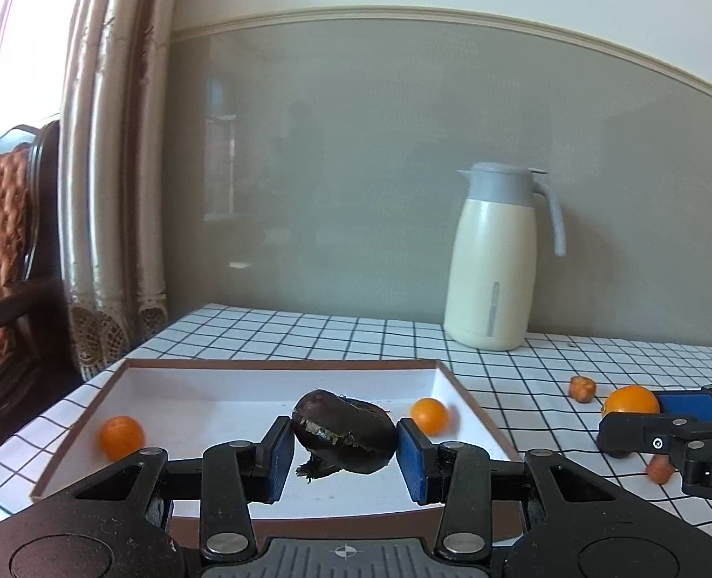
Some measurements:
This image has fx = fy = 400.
* **camera proximity the point at (470, 279) vs the point at (475, 522):** the point at (475, 522)
* **the point at (156, 215) depth:** 0.666m
* **camera-to-point at (523, 64) distance:** 0.598m
* **greater camera distance (the point at (63, 201), the point at (176, 120)):** the point at (176, 120)
